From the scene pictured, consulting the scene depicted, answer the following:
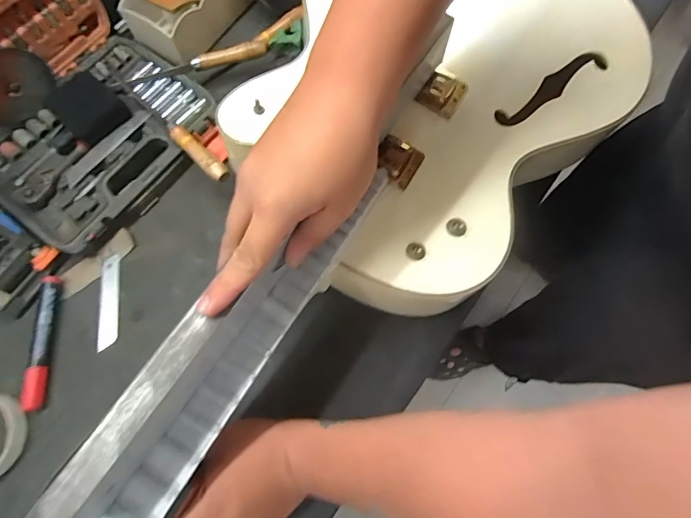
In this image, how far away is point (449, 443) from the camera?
27.8 cm

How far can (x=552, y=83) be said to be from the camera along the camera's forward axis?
0.434m

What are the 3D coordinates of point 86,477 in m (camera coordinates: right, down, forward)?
(-0.164, 0.139, 0.258)

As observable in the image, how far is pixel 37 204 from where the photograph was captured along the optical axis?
0.459 m

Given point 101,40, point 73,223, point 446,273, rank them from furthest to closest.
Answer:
point 101,40
point 73,223
point 446,273

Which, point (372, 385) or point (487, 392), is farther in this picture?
point (487, 392)

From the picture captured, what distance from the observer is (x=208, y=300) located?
0.274 meters

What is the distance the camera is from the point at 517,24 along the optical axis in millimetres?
482

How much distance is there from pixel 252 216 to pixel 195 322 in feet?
0.280

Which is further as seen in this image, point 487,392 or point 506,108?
point 487,392

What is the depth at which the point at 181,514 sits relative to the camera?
0.317 m

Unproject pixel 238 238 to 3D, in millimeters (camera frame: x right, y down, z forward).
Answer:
(-76, -15, 292)

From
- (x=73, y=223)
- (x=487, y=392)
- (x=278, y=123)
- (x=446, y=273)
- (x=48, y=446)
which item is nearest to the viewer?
(x=278, y=123)

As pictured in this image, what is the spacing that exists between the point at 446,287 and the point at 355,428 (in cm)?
14.0

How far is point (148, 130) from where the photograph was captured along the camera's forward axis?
0.490m

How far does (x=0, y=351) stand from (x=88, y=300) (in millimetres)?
94

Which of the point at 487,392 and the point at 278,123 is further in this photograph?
the point at 487,392

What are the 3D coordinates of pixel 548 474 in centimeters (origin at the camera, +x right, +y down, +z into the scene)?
(10.8, 11.5, 21.7)

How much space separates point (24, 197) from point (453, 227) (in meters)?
0.469

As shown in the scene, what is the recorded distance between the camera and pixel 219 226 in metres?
0.498

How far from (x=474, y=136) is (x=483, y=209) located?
0.251ft

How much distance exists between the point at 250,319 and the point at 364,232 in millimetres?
123

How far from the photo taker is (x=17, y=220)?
0.459 meters
